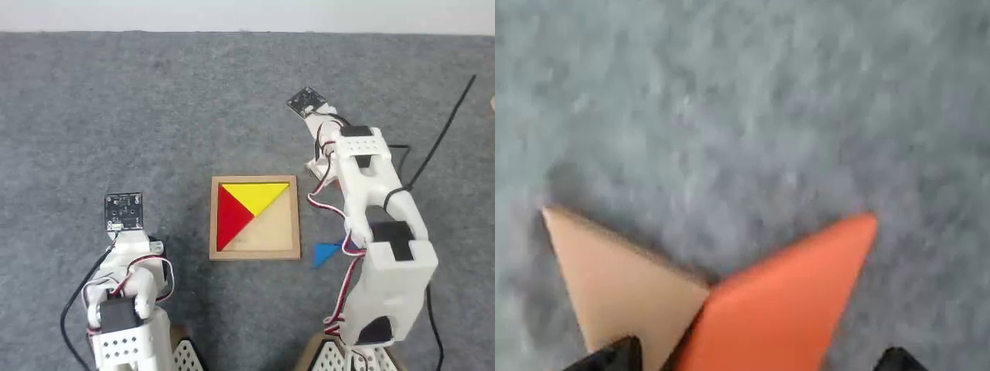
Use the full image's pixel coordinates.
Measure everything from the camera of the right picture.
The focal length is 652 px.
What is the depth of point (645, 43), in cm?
11.6
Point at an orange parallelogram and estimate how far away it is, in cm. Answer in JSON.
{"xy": [749, 363], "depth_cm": 12.2}
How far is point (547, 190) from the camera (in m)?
0.120
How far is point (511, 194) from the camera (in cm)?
11.9
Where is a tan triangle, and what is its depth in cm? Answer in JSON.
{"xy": [612, 284], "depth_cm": 11.8}
